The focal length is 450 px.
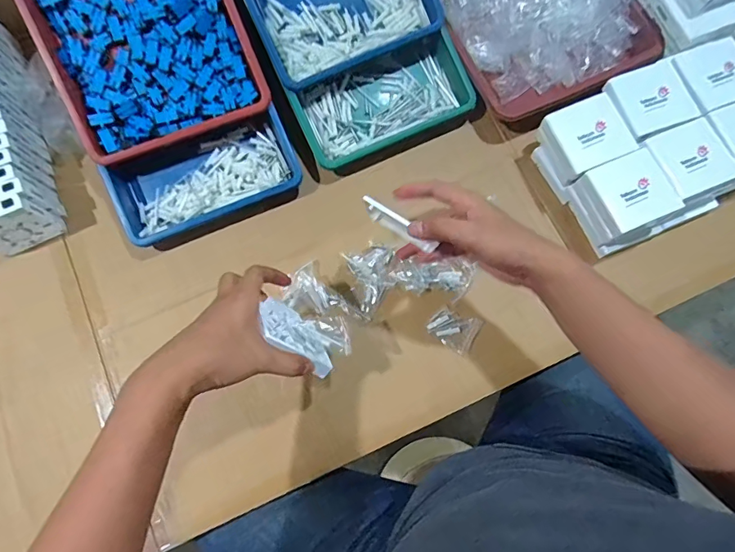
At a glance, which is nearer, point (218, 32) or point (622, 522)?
point (622, 522)

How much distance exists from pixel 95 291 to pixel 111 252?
0.055m

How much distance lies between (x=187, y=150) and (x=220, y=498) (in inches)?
17.47

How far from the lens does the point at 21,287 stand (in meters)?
0.595

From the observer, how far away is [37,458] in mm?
545

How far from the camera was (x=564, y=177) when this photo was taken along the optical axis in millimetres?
578

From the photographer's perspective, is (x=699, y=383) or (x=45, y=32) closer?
(x=699, y=383)

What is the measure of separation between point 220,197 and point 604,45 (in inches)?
22.26

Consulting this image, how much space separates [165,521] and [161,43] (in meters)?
0.585

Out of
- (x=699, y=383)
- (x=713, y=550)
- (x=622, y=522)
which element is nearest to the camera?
(x=713, y=550)

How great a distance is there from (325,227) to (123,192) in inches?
10.39

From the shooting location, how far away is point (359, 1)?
0.602 meters

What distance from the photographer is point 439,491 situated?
1.346 feet

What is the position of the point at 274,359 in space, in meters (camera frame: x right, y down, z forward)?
(-0.083, 0.074, 0.399)

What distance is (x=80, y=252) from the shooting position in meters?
0.603

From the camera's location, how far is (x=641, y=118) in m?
0.544

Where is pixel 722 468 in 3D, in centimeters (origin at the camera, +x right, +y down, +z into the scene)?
(28.8, 15.6, 36.4)

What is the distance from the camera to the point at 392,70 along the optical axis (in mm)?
629

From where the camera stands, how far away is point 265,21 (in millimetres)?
583

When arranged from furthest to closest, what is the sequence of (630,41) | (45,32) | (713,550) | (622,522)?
(630,41) → (45,32) → (622,522) → (713,550)

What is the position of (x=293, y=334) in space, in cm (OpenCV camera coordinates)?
(-7.7, 6.1, 46.8)

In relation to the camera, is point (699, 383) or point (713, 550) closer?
point (713, 550)

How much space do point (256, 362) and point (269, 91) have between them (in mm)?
367
